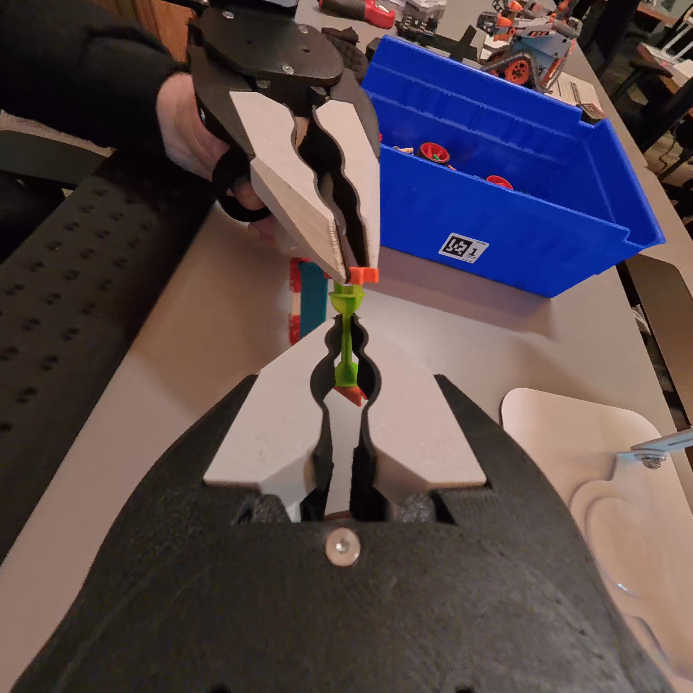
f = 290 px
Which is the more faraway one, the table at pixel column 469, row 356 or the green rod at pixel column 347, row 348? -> That would be the table.
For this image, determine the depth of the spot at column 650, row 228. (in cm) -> Roughly 25.6 cm from the viewpoint.
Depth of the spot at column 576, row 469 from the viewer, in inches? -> I'd say 9.6 in.
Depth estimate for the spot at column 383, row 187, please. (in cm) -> It's 25.2 cm away.
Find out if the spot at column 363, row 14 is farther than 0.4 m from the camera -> Yes.
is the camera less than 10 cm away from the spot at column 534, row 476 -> Yes.
